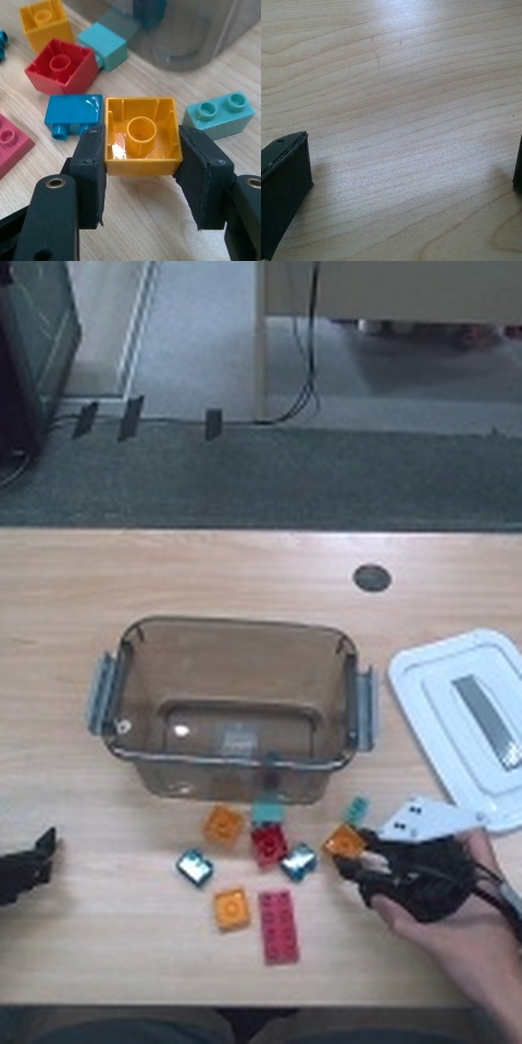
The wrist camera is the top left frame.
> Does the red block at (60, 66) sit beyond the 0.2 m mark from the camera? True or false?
false
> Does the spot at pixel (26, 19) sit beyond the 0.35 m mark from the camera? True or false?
false
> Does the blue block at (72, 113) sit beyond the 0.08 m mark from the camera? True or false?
true
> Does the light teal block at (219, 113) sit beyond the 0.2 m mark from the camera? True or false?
false
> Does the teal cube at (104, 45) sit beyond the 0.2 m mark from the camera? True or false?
false
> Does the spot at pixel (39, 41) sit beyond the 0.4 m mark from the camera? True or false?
false
